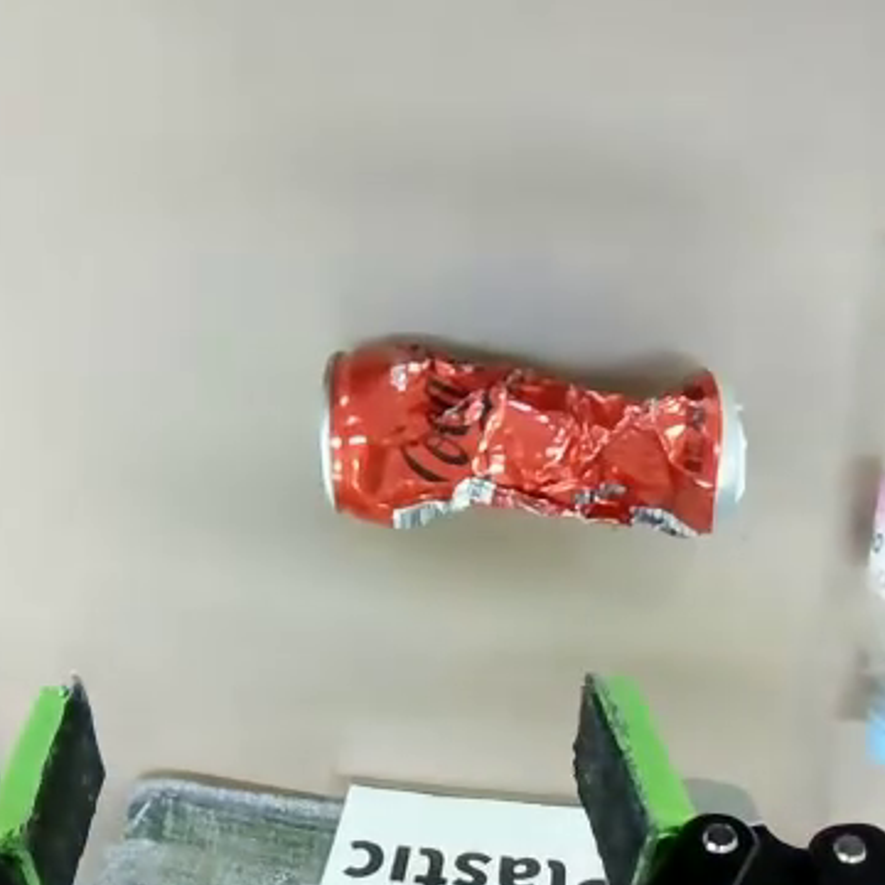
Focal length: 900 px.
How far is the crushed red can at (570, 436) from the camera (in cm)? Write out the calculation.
Actual size ~ 12.2 cm
Opposite edges: (323, 430), (743, 441)
Size in the image = sqrt((743 - 323)**2 + (441 - 430)**2) = 420 px
Depth = focal length * actual size / size in the image = 900 * 12.2 / 420 = 26.1 cm
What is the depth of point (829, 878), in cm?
8.4
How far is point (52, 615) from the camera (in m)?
0.350
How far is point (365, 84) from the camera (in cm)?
28.6
